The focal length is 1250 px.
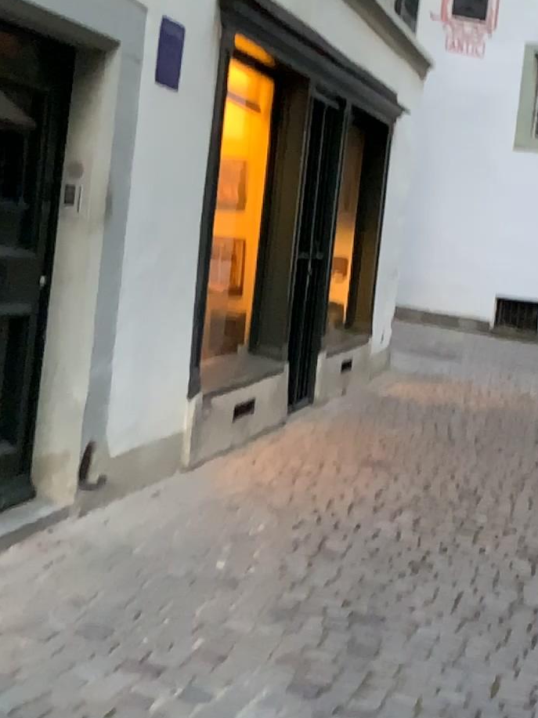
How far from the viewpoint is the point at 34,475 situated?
5104mm

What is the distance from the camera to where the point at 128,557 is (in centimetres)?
463

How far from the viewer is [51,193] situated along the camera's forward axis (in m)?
4.87

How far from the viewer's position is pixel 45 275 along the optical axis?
4950 mm

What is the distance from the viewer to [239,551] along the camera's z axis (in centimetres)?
486

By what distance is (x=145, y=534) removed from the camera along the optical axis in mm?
4961

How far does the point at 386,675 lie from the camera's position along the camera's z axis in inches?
146
